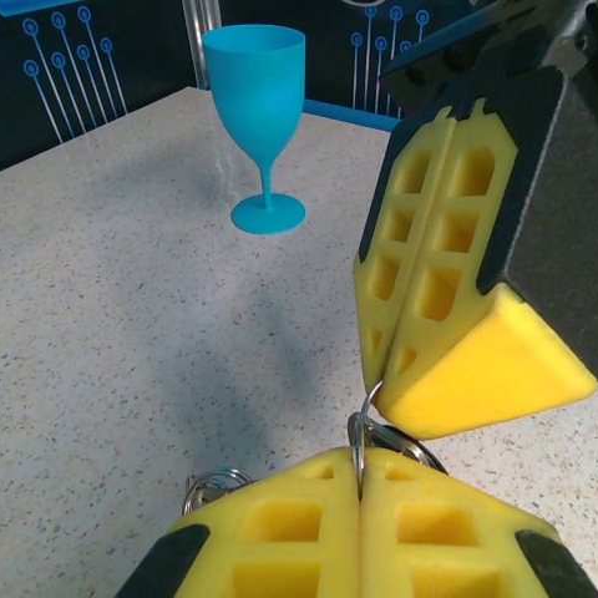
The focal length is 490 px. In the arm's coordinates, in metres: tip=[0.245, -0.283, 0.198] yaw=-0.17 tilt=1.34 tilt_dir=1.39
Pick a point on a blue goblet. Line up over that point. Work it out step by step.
Blue goblet: pixel (253, 61)
Where the gripper would land: below the picture
Offset right in the picture ~ -0.082 m
Offset up in the picture ~ 0.337 m
Picture right, in the arm's axes = (cos(yaw), sin(yaw)) = (cos(-0.17), sin(-0.17)) = (0.986, -0.169)
Picture up, in the arm's axes = (-sin(yaw), cos(yaw)) = (0.169, 0.986)
Move = offset right * picture right + offset up * picture up = -0.082 * (0.986, -0.169) + 0.337 * (0.169, 0.986) = (-0.024, 0.346) m
Goal = tip + move = (0.245, -0.283) + (-0.024, 0.346) = (0.221, 0.063) m
Distance to move = sqrt((-0.024)**2 + 0.346**2) = 0.347 m
Lined up already (within 0.02 m)? 0.347 >= 0.02, so no
